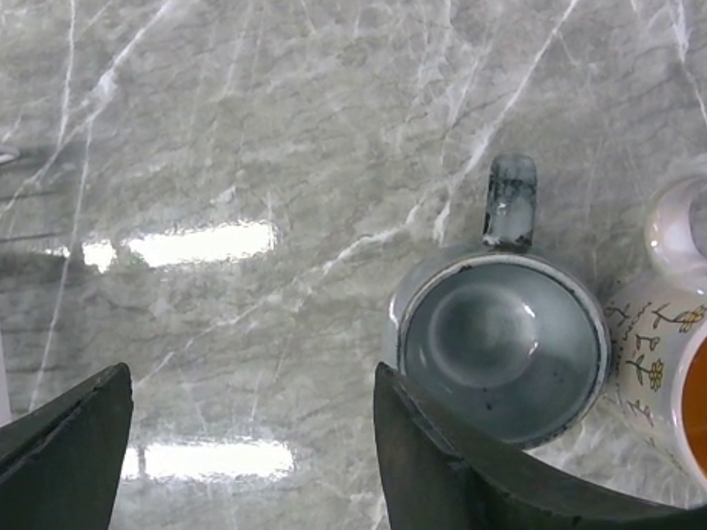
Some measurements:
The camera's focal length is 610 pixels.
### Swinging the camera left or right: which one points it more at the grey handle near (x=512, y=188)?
Right.

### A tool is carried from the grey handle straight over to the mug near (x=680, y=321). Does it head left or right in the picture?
Right.

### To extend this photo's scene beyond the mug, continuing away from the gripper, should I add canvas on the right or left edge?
Right.

